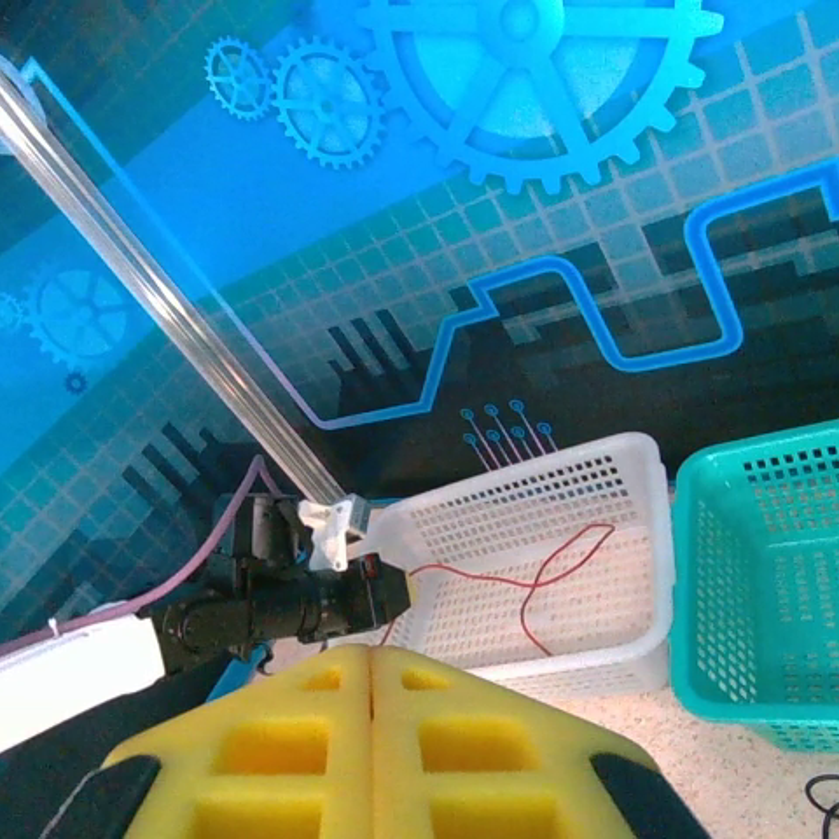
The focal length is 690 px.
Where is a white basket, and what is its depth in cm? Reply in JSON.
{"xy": [497, 523], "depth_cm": 78.5}
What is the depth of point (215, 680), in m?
0.963
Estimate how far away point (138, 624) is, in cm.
49.1
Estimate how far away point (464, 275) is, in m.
0.720
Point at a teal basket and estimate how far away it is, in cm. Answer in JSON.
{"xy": [797, 523], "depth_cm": 59.9}
